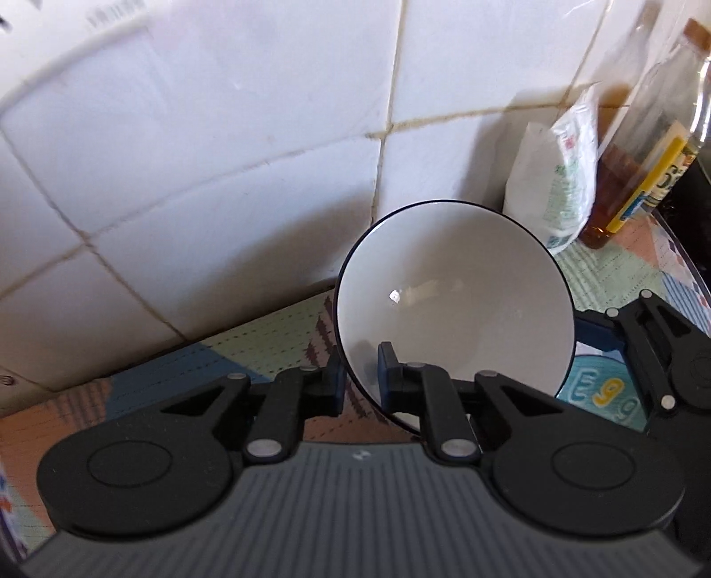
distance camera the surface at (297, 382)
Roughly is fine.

The surface at (297, 382) sits about 90 mm away.

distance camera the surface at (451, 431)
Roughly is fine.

The surface at (451, 431) sits about 64 mm away.

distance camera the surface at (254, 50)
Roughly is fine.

The surface at (254, 50) sits about 89 mm away.

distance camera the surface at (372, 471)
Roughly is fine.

The surface at (372, 471) sits about 55 mm away.

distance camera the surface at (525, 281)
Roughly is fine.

The surface at (525, 281) sits about 157 mm away.

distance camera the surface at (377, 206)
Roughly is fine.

The surface at (377, 206) sits about 201 mm away.

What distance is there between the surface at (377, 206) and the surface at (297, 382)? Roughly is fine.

It comes to 136 mm.

